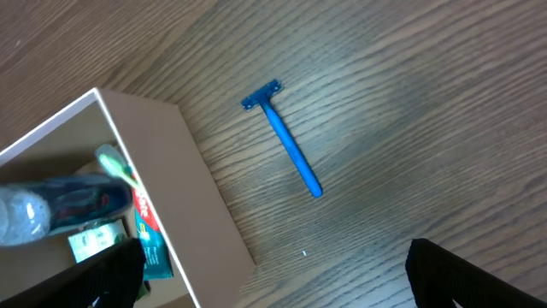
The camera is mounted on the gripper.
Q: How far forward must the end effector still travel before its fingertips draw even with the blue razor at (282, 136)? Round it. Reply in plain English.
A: To be level with the blue razor at (282, 136), the gripper must still advance 6 inches.
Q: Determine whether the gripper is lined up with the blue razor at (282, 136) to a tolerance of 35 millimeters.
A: Yep.
